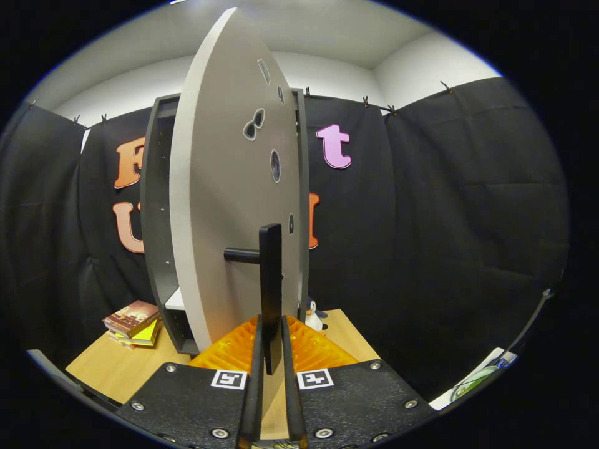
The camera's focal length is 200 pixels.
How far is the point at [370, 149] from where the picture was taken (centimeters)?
I'd say 93.1 cm.
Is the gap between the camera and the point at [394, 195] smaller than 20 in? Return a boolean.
false
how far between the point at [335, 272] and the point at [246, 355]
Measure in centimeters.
~89.7 cm
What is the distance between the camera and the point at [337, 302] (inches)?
37.2 in or so.
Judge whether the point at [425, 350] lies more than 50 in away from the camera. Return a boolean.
false
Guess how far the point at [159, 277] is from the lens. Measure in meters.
The point at [159, 277] sits about 0.386 m away.
